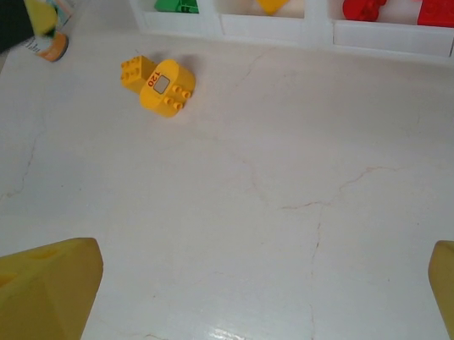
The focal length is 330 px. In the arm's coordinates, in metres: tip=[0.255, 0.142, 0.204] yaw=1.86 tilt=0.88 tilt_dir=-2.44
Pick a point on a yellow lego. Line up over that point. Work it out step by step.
Yellow lego: pixel (169, 88)
Where the gripper would land: (371, 251)
Gap right in the picture: about -0.192 m
Gap up in the picture: about 0.166 m
Picture right, in the arm's axes = (cos(yaw), sin(yaw)) = (cos(1.86), sin(1.86)) = (-0.285, 0.958)
Picture up, in the arm's axes = (-sin(yaw), cos(yaw)) = (-0.958, -0.285)
Move = gap right * picture right + gap up * picture up = -0.192 * (-0.285, 0.958) + 0.166 * (-0.958, -0.285) = (-0.104, -0.231) m
New position = tip + move = (0.255, 0.142) + (-0.104, -0.231) = (0.151, -0.089) m
Distance to move = sqrt((-0.104)^2 + (-0.231)^2) = 0.253 m
Lined up before the move (within 0.02 m)? 0.253 >= 0.02, so no
